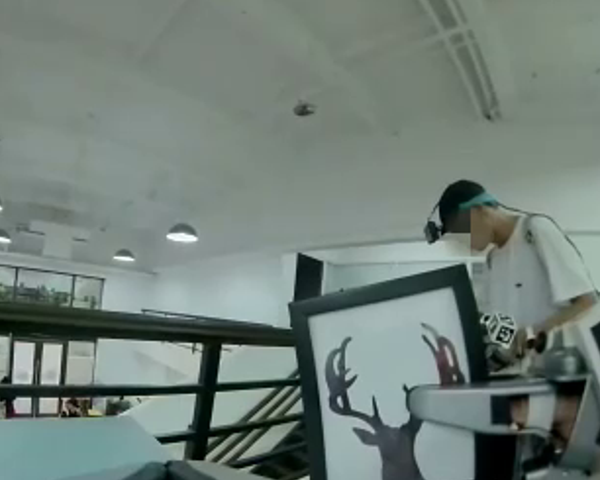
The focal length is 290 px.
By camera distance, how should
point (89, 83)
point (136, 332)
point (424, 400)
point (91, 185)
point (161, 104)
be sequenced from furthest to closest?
point (91, 185)
point (161, 104)
point (89, 83)
point (136, 332)
point (424, 400)

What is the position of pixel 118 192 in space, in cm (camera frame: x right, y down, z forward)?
(-299.8, -97.6, 456.7)

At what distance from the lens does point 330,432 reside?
24.0 cm

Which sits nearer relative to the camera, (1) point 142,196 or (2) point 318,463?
(2) point 318,463

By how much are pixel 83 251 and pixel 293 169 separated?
451.8 cm

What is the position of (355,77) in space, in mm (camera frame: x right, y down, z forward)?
(664, -1690, 3278)

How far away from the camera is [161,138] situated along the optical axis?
3777 millimetres

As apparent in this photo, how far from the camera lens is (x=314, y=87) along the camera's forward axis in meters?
3.40

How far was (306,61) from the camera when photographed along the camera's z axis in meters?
3.06

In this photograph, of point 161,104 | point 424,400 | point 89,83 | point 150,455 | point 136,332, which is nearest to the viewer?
point 424,400

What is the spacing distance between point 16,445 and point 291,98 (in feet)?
12.62

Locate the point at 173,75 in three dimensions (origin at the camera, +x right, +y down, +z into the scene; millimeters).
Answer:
(-1169, -1829, 2942)

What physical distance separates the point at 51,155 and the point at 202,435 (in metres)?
4.47

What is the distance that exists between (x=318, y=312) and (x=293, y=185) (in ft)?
14.85

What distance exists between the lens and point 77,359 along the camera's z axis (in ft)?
15.90

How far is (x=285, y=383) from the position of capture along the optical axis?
4.037 feet

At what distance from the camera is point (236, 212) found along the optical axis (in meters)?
5.21

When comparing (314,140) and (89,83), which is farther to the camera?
(314,140)

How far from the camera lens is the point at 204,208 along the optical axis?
5.53 metres

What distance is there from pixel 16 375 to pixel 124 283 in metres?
3.36

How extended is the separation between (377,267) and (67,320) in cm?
563.2

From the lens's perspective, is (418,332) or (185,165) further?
(185,165)

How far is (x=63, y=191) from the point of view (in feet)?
13.26
